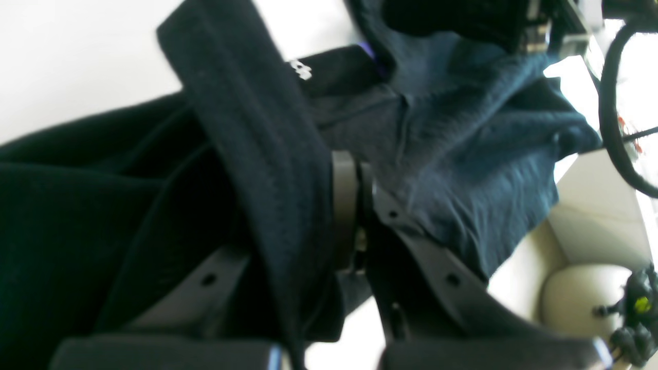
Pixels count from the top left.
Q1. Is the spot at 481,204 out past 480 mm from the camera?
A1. No

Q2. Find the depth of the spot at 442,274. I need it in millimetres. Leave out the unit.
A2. 63

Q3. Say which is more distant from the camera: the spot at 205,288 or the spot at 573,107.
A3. spot at 573,107

